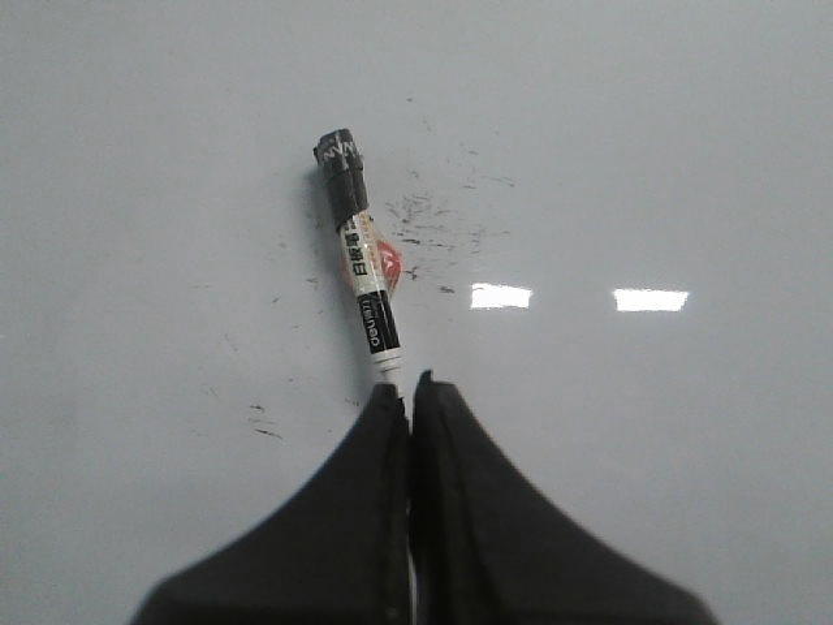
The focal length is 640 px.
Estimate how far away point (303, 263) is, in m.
0.33
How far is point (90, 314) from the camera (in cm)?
32.4
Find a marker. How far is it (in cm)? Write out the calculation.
Location: (336, 155)
Edges: (331, 133), (400, 380)
Size in the image = √((400 − 331)² + (380 − 133)²) = 256 px
Real size ≈ 12.5 cm
Depth = focal length × real size ÷ size in the image = 640 × 12.5 ÷ 256 = 31.2 cm
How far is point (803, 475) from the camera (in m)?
0.32
